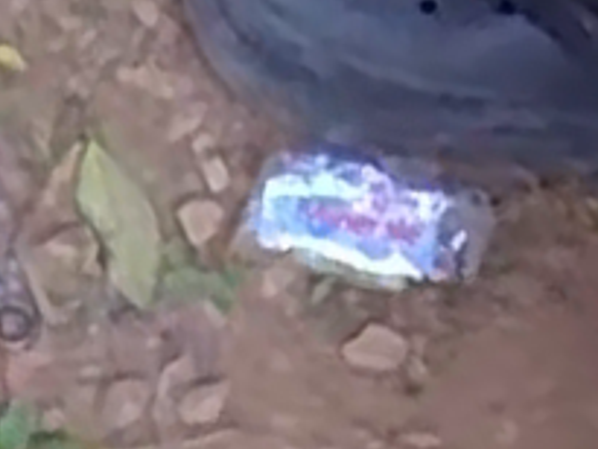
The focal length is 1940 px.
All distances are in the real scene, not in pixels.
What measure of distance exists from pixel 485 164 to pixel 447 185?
1.9 cm

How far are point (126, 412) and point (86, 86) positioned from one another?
12.2 cm

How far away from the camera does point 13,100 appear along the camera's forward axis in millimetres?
700

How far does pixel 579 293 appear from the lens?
70.1 centimetres

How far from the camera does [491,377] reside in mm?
687

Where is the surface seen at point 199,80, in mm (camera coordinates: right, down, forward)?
(-36, -53, 709)

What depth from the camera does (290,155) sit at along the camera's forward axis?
686mm

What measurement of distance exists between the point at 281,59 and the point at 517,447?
0.156 m

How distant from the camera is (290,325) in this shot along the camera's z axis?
2.250 feet

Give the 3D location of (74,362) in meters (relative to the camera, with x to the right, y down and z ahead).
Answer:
(-0.078, 0.048, 0.675)

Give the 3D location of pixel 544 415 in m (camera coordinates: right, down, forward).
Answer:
(0.084, 0.066, 0.687)

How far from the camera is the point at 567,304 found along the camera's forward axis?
699 millimetres

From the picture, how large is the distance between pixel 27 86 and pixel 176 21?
0.199 feet

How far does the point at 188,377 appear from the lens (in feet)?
2.225

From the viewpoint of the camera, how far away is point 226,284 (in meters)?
0.689

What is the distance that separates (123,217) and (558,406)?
0.542 ft

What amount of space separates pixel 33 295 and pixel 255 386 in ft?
0.275

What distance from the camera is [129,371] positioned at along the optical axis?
67.7 cm
